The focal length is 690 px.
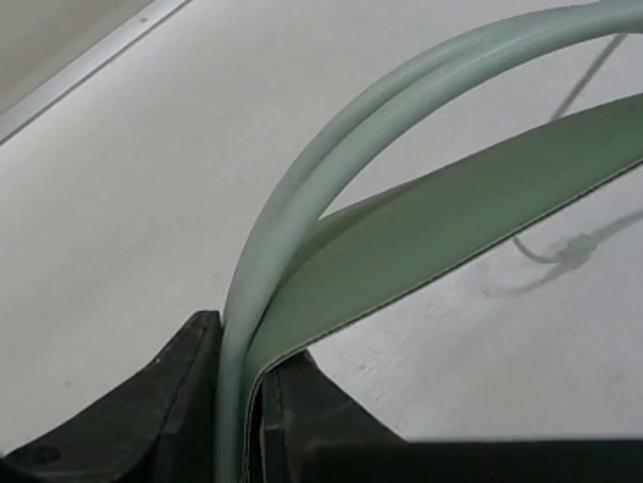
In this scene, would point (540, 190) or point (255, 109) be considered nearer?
point (540, 190)

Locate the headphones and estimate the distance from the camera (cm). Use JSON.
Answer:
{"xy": [487, 183], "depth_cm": 11.9}

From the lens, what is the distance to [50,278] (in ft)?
1.641

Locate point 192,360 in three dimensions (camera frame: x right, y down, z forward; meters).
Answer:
(-0.021, 0.019, 0.110)

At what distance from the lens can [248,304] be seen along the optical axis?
4.65 inches

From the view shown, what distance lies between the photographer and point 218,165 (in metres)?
0.526

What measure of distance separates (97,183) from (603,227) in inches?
14.77

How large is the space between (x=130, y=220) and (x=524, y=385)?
0.997ft

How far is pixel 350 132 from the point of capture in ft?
0.432

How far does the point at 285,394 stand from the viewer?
97 millimetres

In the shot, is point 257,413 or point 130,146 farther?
point 130,146

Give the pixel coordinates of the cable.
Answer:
[571,248]

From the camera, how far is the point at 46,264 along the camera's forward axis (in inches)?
19.85

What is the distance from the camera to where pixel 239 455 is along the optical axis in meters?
0.116

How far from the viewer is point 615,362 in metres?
0.458

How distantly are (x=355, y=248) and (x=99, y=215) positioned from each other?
0.437 m

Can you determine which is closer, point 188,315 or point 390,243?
point 390,243

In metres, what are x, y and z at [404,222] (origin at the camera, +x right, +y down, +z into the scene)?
(0.014, -0.003, 0.118)

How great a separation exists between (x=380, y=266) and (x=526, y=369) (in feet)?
1.235
